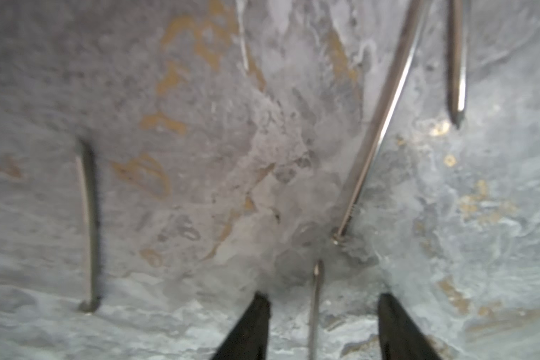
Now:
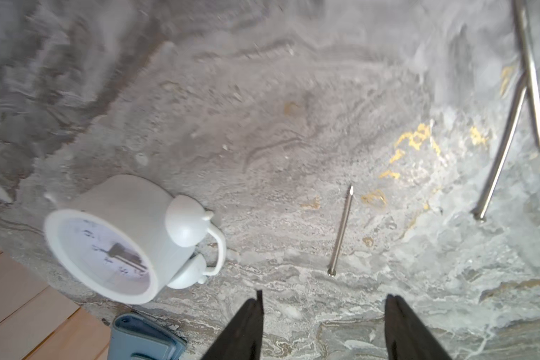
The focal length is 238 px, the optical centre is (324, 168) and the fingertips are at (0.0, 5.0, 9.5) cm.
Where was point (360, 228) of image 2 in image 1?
[129, 231]
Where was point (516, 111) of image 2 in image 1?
[422, 11]
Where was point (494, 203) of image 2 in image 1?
[367, 214]
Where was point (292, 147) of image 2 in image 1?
out of view
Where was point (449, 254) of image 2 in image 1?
[295, 290]
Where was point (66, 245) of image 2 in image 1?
out of view
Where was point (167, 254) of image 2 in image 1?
out of view
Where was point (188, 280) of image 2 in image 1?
out of view
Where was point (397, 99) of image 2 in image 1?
out of view
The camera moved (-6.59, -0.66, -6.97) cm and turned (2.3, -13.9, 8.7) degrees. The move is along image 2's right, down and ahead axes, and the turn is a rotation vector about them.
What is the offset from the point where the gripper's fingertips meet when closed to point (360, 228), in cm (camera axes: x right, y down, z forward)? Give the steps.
Same point in image 1: (129, 231)
Lens distortion: small
With the camera's turn undone = (129, 231) rotated by (-2.3, 13.9, -8.7) degrees = (219, 253)
Parallax in x = 219 - 360 = -141 px
Pixels from centre = 219 - 324 = -105 px
Depth = (focal length * move right - pixels from centre * move ahead) / parallax = (238 * (-6.59) - (-105) * (-6.97)) / (-141) = (-1568.42 - 731.85) / (-141) = -2300.27 / (-141) = 16.3 cm
Right of the camera: about 2.4 cm
Down from the camera: about 3.8 cm
From the fingertips = (right, down, depth) - fingertips = (2.4, 3.8, 16.3) - (0.0, 5.0, 9.5) = (2.4, -1.2, 6.8) cm
Between the fingers? no
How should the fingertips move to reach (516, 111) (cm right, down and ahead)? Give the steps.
Same point in image 1: (422, 11)
Lens distortion: small
With the camera's turn undone = (422, 11) rotated by (-2.3, 13.9, -8.7) degrees = (466, -13)
Parallax in y = -13 - 111 = -124 px
Pixels from centre = -13 - 168 = -181 px
Depth = (focal length * move down - pixels from centre * move ahead) / parallax = (238 * (-0.66) - (-181) * (-6.97)) / (-124) = (-157.08 - 1261.57) / (-124) = -1418.65 / (-124) = 11.4 cm
Right of the camera: about 9.2 cm
Down from the camera: about -2.6 cm
From the fingertips = (right, down, depth) - fingertips = (9.2, -2.6, 11.4) - (0.0, 5.0, 9.5) = (9.2, -7.6, 1.9) cm
Between the fingers? no
